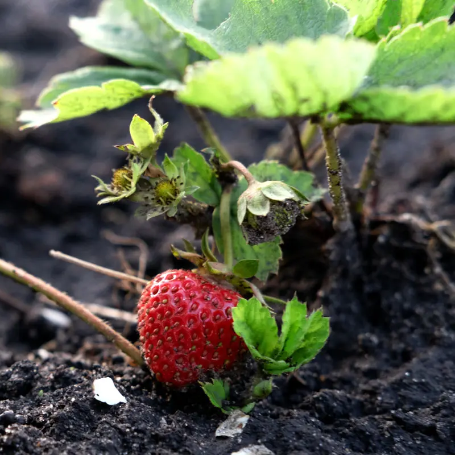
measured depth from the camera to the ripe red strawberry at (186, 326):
262 mm
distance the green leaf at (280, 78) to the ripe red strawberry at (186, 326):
74 mm
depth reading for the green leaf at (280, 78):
227 mm
